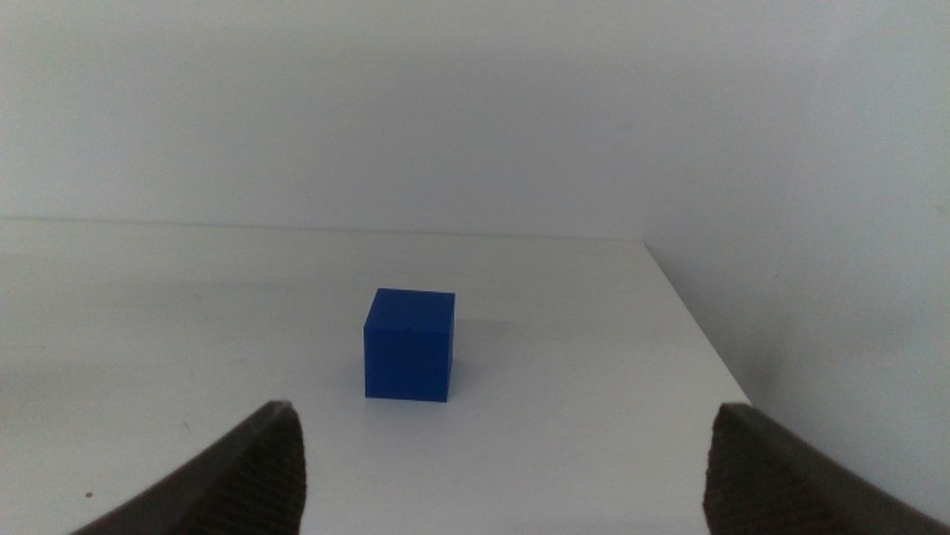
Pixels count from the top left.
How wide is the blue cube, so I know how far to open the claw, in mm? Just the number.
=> 52
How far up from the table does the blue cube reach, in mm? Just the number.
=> 52
